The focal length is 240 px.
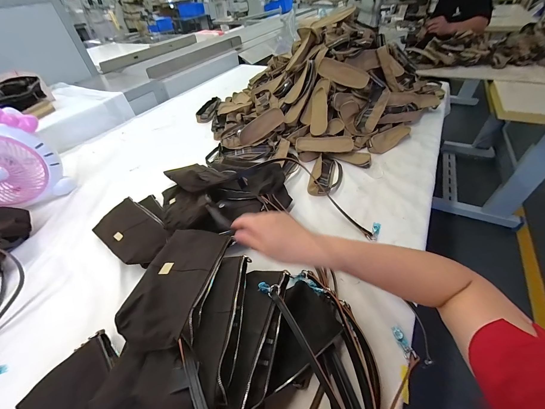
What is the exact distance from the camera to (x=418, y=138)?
818 millimetres

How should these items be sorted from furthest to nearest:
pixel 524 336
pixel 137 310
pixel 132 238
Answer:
pixel 132 238
pixel 137 310
pixel 524 336

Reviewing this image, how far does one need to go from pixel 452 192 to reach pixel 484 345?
1.62 metres

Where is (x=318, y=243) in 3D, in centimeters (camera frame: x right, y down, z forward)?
(6.7, 5.7, 34.3)

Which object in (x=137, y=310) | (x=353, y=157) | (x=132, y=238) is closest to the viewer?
(x=137, y=310)

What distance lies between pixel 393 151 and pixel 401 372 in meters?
0.62

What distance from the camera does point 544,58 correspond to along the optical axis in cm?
108.6

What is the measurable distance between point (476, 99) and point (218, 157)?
253.4 cm

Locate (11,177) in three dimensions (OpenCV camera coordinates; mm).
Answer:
(-700, -72, 633)

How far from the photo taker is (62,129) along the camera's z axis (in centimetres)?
86.8

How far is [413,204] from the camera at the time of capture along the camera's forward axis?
60.7 centimetres

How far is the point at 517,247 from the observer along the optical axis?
4.063 feet

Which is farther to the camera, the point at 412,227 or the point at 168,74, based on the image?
the point at 168,74

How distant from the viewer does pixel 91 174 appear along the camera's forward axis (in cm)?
79.3

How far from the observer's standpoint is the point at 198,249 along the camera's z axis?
1.502 ft

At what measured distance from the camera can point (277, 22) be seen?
1.87 metres

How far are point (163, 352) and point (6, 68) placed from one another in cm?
143.2

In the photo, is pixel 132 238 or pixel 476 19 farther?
pixel 476 19

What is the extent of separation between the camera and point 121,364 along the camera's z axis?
0.32m

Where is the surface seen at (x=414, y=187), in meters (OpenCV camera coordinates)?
(0.392, -0.047, 0.650)

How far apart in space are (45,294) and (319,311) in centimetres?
57.1

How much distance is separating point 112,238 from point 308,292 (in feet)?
1.56

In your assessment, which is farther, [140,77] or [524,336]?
[140,77]
